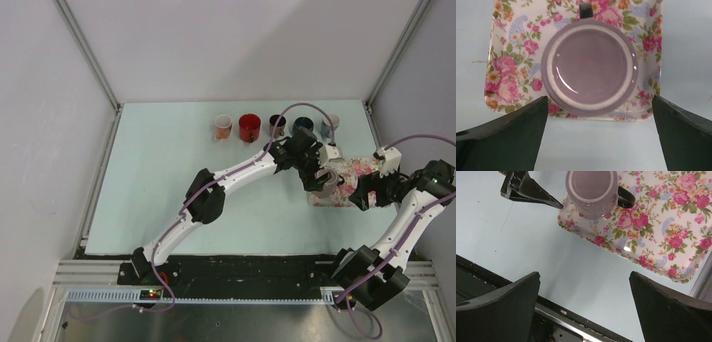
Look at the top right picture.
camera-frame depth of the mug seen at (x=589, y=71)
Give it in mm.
About 147 mm.
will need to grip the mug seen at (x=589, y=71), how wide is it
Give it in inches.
3.1 in or so.
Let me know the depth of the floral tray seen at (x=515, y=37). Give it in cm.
Roughly 22.9 cm.
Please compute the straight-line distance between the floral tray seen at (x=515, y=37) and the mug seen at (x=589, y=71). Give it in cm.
That's roughly 14.0 cm.
